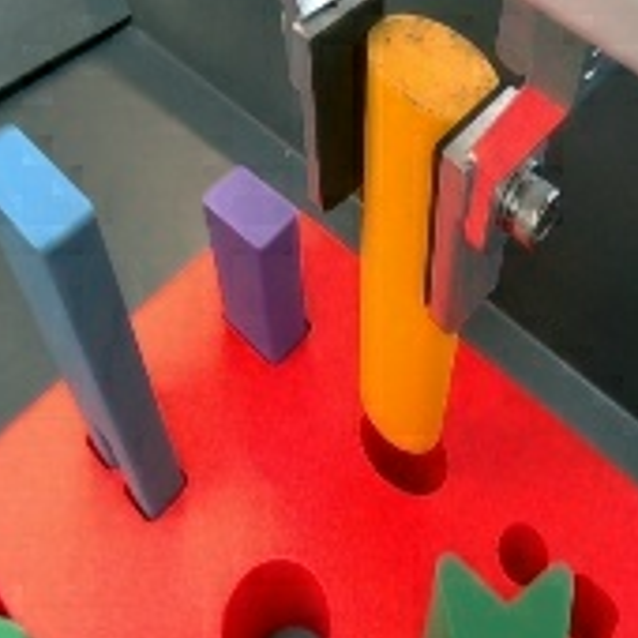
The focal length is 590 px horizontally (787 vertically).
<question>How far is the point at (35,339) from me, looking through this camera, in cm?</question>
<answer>about 32.7 cm</answer>
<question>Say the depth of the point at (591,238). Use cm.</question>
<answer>about 27.3 cm</answer>
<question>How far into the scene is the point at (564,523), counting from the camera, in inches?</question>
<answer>about 8.1 in</answer>
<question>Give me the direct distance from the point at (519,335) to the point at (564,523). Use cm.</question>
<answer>about 11.7 cm</answer>
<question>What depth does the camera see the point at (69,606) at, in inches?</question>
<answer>about 7.9 in</answer>
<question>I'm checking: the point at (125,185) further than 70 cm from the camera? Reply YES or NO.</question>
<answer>NO</answer>
